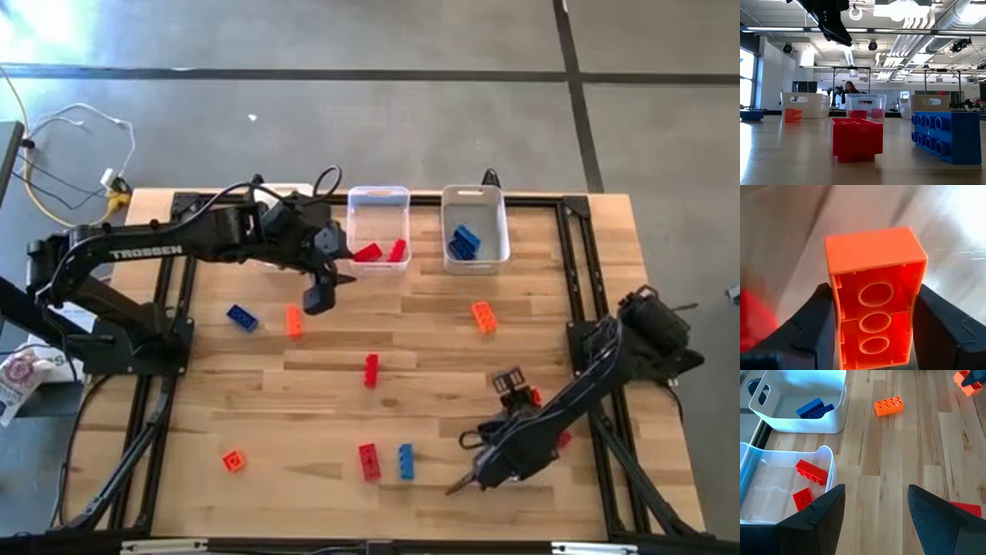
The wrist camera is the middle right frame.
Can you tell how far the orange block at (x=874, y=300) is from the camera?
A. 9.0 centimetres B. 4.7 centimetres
A.
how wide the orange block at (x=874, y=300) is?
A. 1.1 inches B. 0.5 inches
A.
